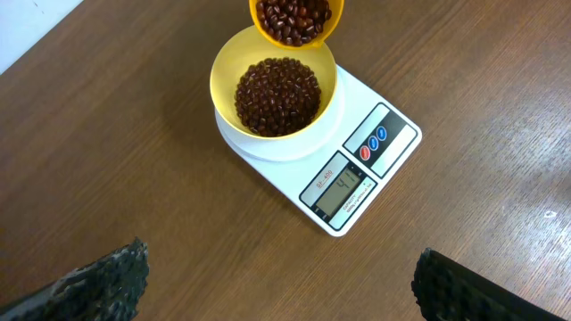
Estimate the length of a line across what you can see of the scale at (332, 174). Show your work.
Real span ≈ 15.2 cm
Edge pixels: (271, 183), (358, 81)
Span in pixels = √((358 - 271)² + (183 - 81)²) = 134 px
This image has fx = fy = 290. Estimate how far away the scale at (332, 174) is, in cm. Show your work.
Depth = focal length · real span / span in pixels = 290 · 15.2 / 134 = 32.9 cm
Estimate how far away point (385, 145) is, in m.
0.315
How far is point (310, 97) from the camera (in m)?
0.305
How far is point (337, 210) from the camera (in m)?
0.304
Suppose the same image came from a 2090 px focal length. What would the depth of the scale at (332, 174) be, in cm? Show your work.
Depth = focal length · real span / span in pixels = 2090 · 15.2 / 134 = 237.1 cm
